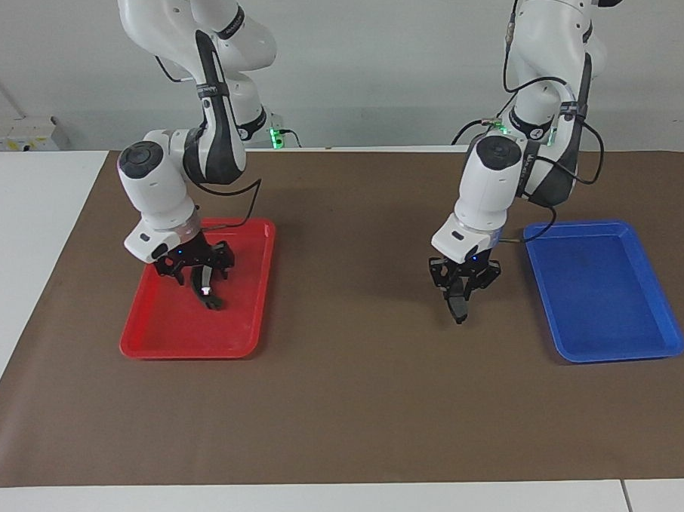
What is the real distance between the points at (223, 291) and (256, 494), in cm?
40.4
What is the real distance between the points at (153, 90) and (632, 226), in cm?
171.3
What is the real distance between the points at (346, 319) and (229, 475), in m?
0.34
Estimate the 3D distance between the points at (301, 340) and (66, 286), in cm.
52.8
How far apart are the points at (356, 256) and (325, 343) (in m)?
0.22
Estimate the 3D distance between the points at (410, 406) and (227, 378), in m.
0.35
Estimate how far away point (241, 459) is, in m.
0.80
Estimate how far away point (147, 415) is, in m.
0.84
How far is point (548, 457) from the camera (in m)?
0.81
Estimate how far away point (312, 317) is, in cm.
96.0
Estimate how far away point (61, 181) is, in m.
1.16
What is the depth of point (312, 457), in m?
0.81
